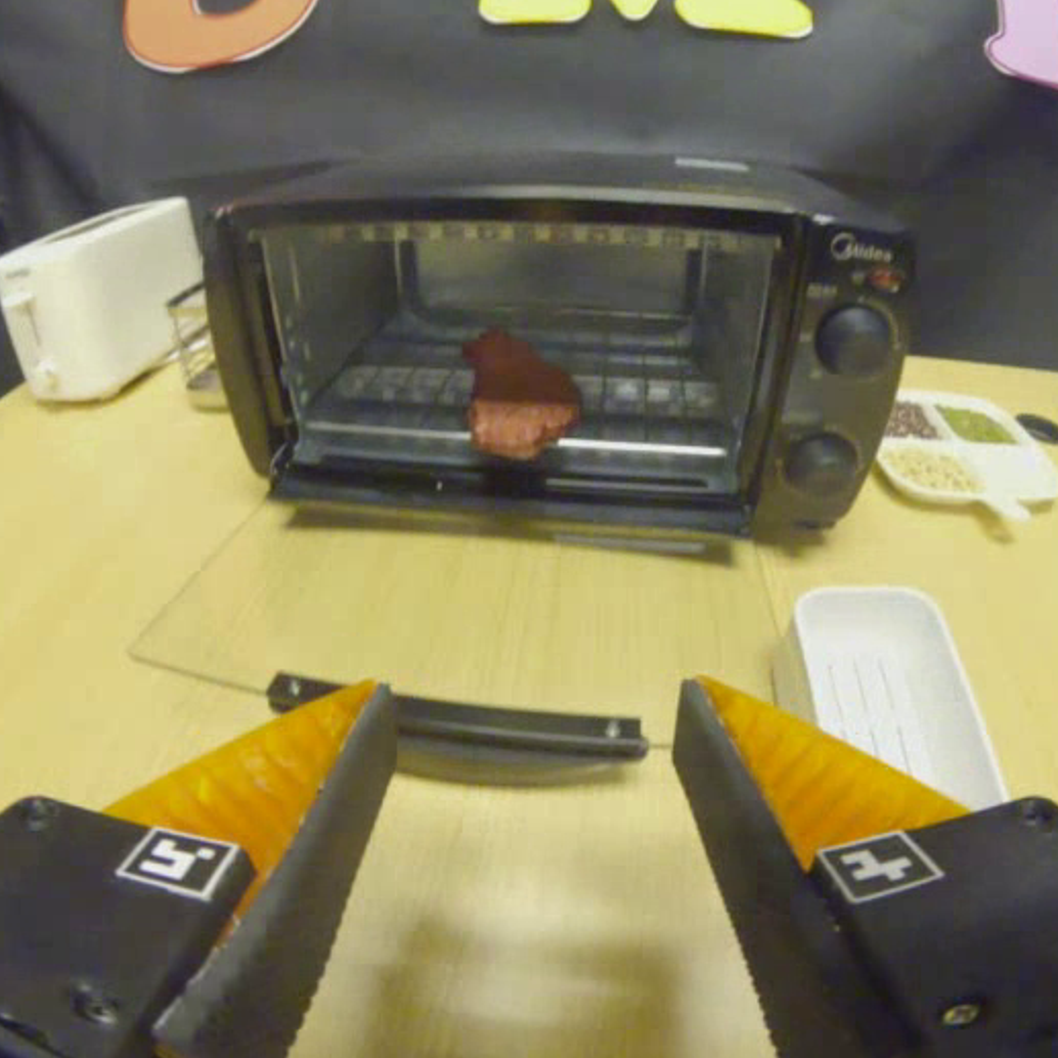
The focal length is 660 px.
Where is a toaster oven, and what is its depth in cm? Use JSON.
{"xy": [451, 262], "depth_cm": 52.7}
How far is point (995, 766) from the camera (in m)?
0.155
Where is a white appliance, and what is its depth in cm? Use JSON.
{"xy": [86, 283], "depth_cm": 44.3}
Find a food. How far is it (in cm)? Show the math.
Pixel: (522, 410)
Edge pixels: (471, 397), (577, 389)
Span in pixels = sqrt((577 - 471)**2 + (397 - 389)**2) = 106 px
Actual span ~ 5.9 cm
Distance from the camera = focal length * actual span / span in pixels = 660 * 5.9 / 106 = 36.7 cm
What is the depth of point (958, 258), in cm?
63.6
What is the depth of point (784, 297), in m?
0.278
